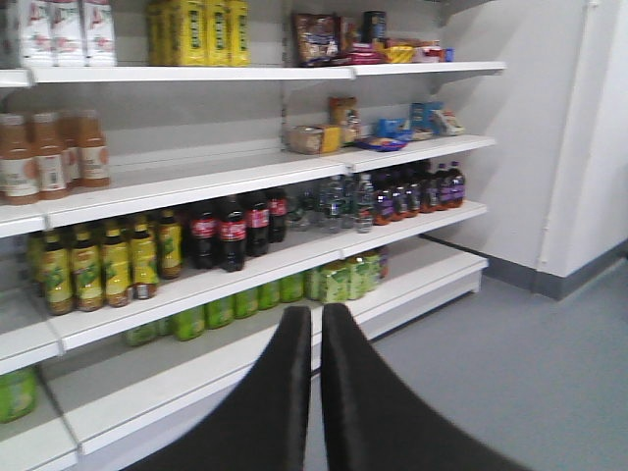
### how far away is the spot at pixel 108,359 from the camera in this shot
57.4 in.

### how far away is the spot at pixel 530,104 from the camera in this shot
81.6 in.

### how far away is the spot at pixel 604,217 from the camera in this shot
84.8 in.

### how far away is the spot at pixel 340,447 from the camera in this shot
3.1 in.

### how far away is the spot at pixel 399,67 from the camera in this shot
64.5 in.

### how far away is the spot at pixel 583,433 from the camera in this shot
52.9 in.

